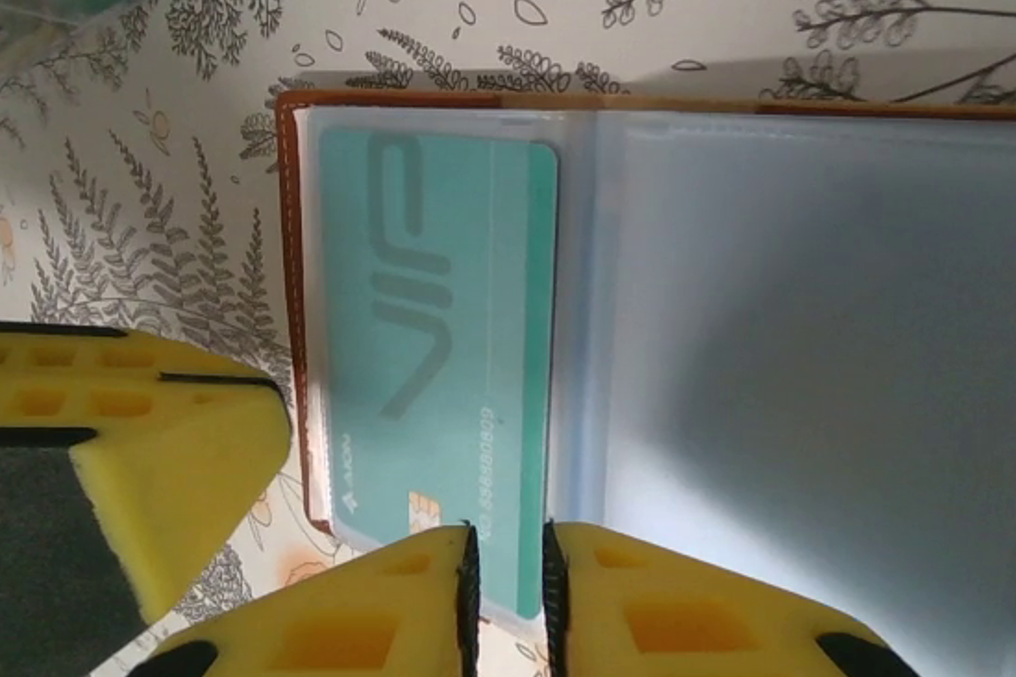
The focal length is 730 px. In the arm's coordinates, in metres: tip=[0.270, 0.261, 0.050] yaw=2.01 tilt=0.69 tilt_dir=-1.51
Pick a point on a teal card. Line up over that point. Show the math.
Teal card: pixel (437, 224)
Going straight down, the gripper lands at: (621, 471)
Offset right in the image ~ -0.036 m
Offset up in the image ~ 0.038 m
Image right, in the arm's axes = (cos(yaw), sin(yaw)) = (cos(2.01), sin(2.01)) = (-0.425, 0.905)
Image up, in the arm's axes = (-sin(yaw), cos(yaw)) = (-0.905, -0.425)
Move = offset right * image right + offset up * image up = -0.036 * (-0.425, 0.905) + 0.038 * (-0.905, -0.425) = (-0.019, -0.049) m
New position = tip + move = (0.270, 0.261) + (-0.019, -0.049) = (0.251, 0.212) m
Distance to move = sqrt((-0.019)**2 + (-0.049)**2) = 0.053 m
Lined up already (within 0.02 m)? 0.053 >= 0.02, so no
